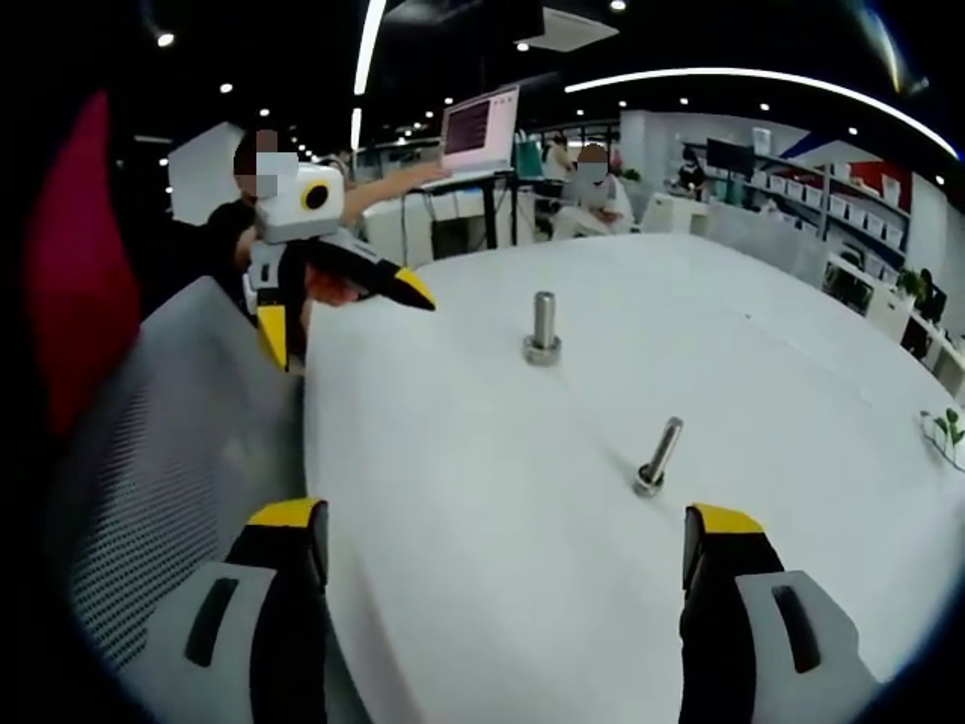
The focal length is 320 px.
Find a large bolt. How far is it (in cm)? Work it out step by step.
Pixel: (540, 347)
Edges: (542, 291), (542, 365)
Span in pixels = 365 - 291 = 74 px
True span: about 7.1 cm
Depth = focal length * true span / span in pixels = 320 * 7.1 / 74 = 30.7 cm
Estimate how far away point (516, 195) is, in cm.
185.9
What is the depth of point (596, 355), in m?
0.32
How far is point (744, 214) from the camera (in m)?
0.81
